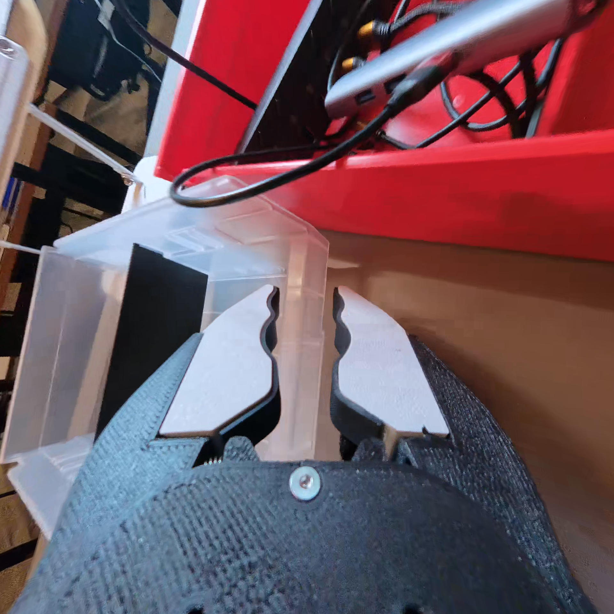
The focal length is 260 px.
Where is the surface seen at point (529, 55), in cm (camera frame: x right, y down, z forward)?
(8.6, -9.7, 10.0)

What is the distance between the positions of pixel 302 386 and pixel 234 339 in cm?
6.8

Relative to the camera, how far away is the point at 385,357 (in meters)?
0.084

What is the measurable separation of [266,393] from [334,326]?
12.7 cm

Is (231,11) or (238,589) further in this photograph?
(231,11)

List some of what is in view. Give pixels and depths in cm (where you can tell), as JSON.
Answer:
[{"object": "slim grey metal hub", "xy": [442, 56], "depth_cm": 8.7}, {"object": "black USB cable", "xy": [408, 87]}, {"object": "tan table", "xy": [482, 332], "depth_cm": 14.5}, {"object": "frosted clear plastic box", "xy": [83, 332]}, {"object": "glossy red plastic bin", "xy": [432, 199], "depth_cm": 10.2}]

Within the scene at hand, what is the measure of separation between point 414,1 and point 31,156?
151.1 centimetres

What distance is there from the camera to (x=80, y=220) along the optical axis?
2321 millimetres

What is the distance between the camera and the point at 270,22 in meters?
0.189

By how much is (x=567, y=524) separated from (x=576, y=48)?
232 mm

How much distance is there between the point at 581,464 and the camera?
0.384 feet

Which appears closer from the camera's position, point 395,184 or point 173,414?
point 173,414

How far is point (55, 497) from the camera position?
7.65 inches

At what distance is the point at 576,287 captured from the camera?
0.127 m

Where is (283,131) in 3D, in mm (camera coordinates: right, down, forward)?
(-16, -119, 175)

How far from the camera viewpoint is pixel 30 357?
0.257 meters

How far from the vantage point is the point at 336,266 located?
0.661 feet

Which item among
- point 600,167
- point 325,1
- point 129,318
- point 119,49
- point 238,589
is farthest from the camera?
point 119,49
